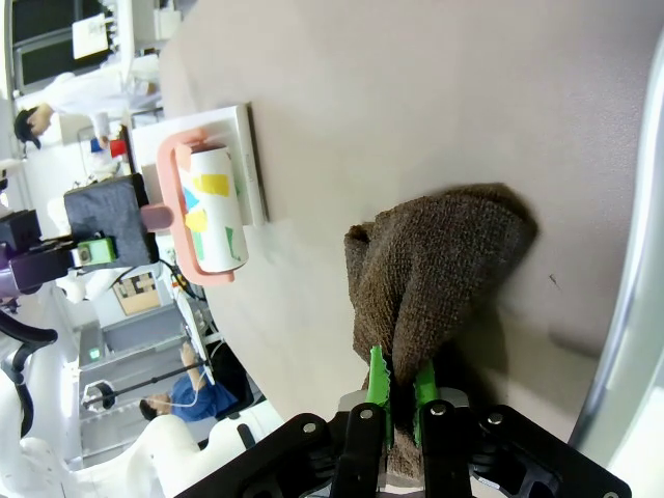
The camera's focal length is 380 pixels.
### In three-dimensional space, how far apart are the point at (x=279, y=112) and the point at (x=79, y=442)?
454.8cm

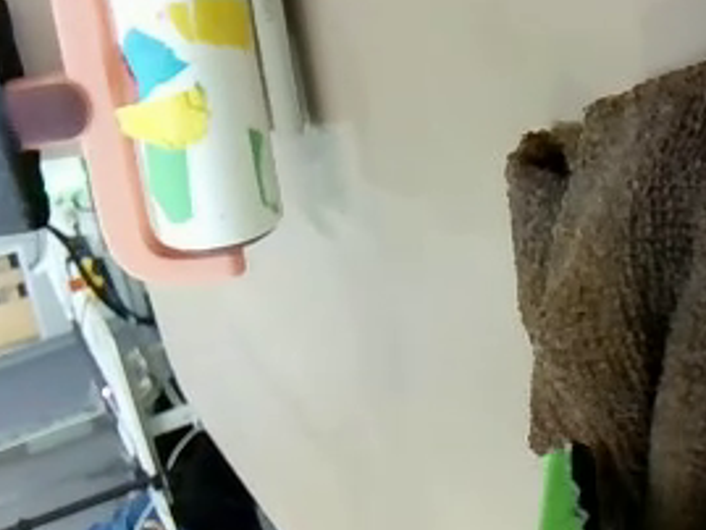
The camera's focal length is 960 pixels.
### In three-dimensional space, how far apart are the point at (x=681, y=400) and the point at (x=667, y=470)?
1.0cm

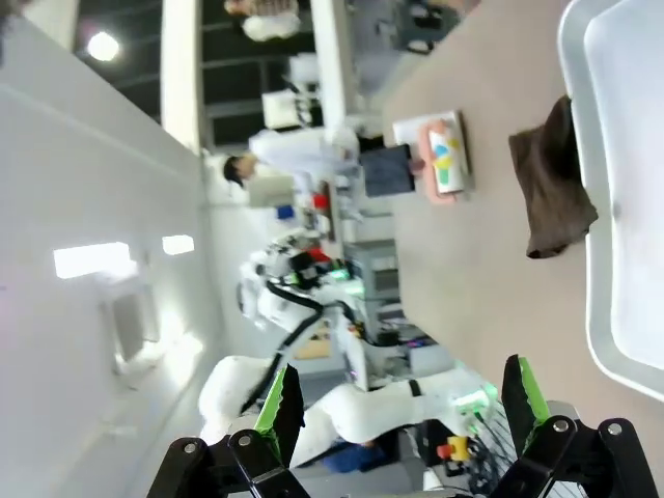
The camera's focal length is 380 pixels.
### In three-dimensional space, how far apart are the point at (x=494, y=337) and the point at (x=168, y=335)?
370.3cm

